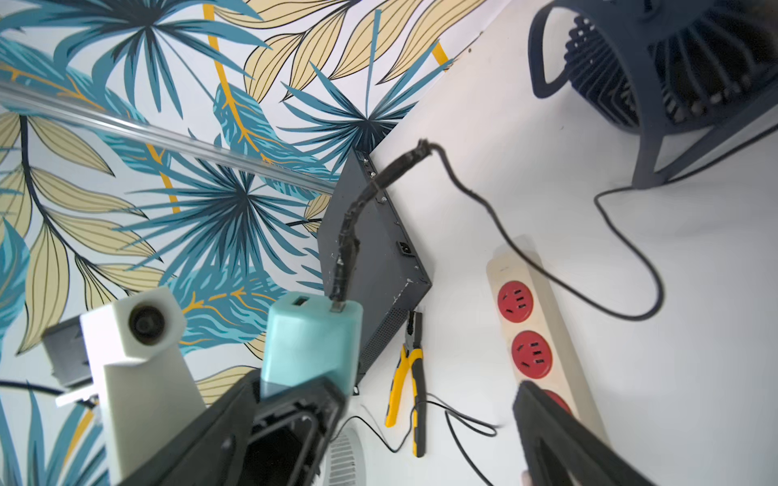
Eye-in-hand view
Does the teal plug adapter lie left or right of the jaws? Reply in plain English.
=> Left for the teal plug adapter.
What is the forward (approach-axis) distance from the jaw tips to the power strip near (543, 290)? Reply in plain English.
=> 14.8 cm in the pointing direction.
how far forward must the claw go to be level with the teal plug adapter
Reply in plain English.
=> It's 2.3 cm.
By how much, and which way, is the power strip off to the side of the gripper? Reply in plain English.
=> 14.9 cm to the right, more or less.
